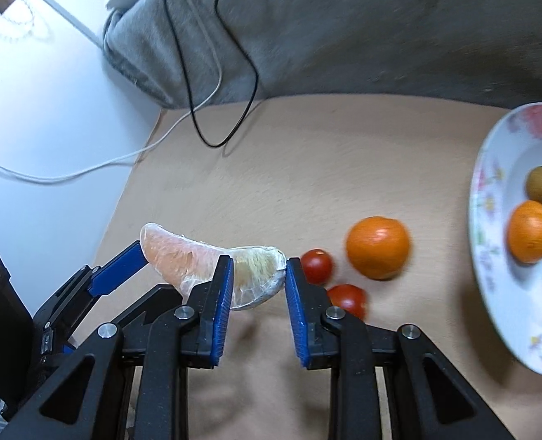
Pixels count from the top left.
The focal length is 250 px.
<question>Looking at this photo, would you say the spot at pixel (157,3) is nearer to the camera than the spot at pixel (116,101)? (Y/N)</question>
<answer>Y</answer>
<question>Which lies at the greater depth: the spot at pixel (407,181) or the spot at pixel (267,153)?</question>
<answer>The spot at pixel (267,153)</answer>
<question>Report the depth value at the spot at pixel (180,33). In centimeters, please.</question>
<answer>21.0 cm</answer>
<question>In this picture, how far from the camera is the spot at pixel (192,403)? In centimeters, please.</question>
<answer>17.5 cm</answer>
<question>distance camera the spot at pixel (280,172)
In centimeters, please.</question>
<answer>22.8 cm</answer>
